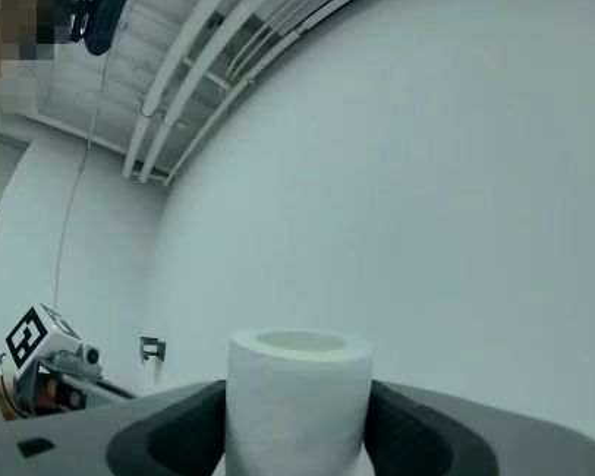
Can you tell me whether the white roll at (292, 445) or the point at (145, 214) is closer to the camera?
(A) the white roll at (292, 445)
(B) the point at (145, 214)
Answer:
A
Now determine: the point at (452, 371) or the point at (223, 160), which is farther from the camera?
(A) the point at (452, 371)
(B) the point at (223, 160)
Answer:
B
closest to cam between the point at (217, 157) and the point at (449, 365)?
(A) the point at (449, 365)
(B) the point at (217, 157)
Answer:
A
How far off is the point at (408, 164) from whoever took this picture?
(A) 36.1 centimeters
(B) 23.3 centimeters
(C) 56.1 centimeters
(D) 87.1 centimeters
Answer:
A
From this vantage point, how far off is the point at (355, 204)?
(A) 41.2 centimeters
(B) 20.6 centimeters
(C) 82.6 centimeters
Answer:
A
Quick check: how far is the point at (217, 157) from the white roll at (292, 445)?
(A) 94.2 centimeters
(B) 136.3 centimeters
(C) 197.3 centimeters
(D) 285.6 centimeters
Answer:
B
